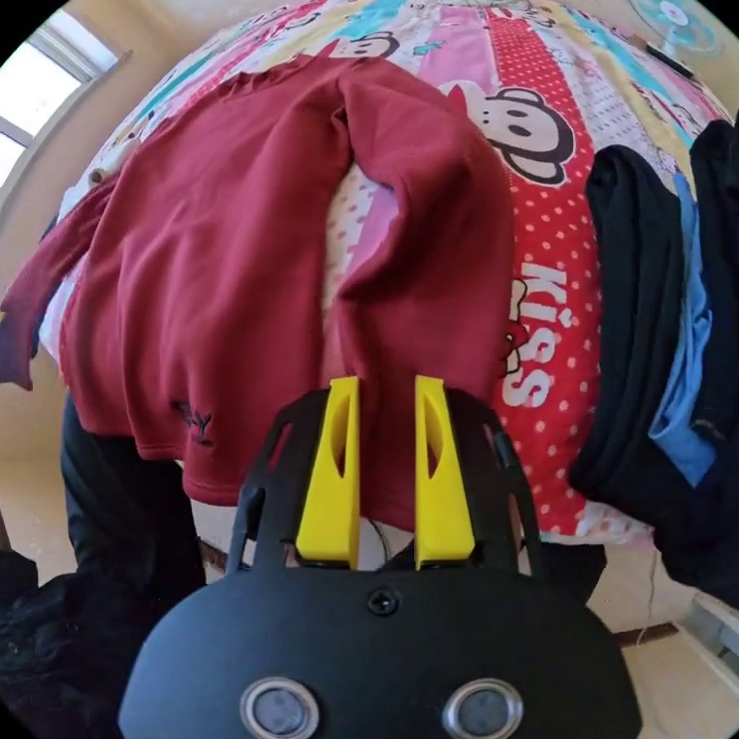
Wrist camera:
the point at [610, 411] observed depth (metres): 0.108
spatial distance the point at [610, 411] to the point at [581, 292] (metres): 0.087
distance from the point at [463, 321] to the point at [328, 371] (metres): 0.086
nearer item, the point at [299, 234] vs the point at [463, 321]: point at [463, 321]
distance camera to the point at [318, 484] (metres): 0.073
